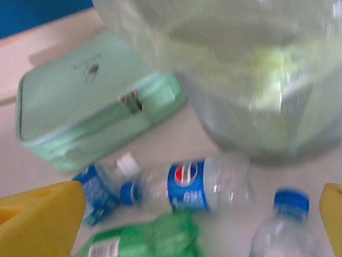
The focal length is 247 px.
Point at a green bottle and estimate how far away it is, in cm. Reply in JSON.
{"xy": [145, 241], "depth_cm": 22.3}
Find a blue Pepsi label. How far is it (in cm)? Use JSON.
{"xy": [188, 185], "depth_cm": 25.3}
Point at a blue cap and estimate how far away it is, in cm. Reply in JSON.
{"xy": [292, 201], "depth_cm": 23.1}
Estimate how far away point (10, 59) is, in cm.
54.7
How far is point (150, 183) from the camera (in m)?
0.282
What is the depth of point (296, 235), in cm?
24.4
